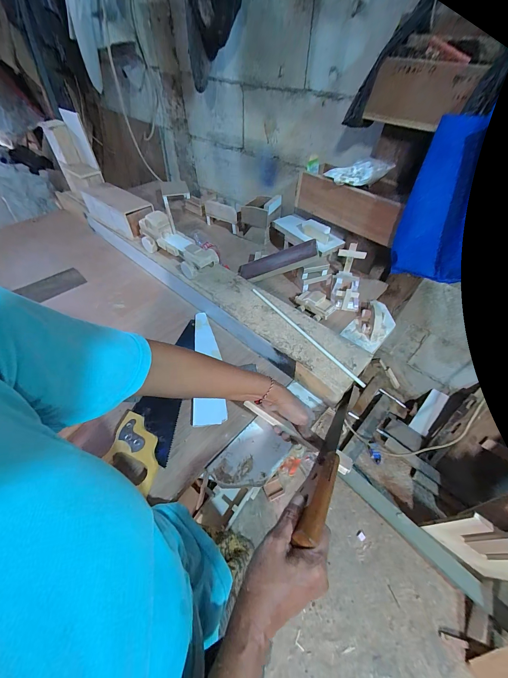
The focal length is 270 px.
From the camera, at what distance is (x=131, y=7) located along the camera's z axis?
3.844 feet

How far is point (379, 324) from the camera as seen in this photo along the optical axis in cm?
63.3

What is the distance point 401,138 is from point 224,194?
913 millimetres

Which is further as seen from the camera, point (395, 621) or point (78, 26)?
point (78, 26)

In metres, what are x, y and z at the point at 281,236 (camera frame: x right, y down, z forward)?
(0.099, -0.366, 0.947)

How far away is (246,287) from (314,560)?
0.548 metres

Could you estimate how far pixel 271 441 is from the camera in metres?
0.482

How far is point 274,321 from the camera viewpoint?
0.590 metres

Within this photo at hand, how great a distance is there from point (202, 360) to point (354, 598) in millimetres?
1093

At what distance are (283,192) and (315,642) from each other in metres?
1.582

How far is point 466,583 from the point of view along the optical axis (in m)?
0.884

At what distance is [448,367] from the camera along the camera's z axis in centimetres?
106.4

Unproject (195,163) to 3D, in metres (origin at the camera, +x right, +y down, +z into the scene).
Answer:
(-0.297, -0.889, 1.343)

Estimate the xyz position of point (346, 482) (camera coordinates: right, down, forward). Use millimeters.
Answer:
(388, 599, 1112)

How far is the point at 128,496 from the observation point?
0.217 m

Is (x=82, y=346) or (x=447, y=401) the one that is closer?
(x=82, y=346)

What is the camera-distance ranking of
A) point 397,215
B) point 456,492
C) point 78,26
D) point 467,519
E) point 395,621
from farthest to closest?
point 78,26 → point 456,492 → point 395,621 → point 467,519 → point 397,215

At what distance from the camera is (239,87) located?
977mm

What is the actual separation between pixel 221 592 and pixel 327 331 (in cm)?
44.9

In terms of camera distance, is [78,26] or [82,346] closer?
[82,346]

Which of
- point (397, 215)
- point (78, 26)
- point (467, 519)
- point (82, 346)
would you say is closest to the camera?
point (82, 346)

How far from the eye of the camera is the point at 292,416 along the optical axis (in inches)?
16.57

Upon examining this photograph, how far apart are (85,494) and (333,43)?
3.618ft
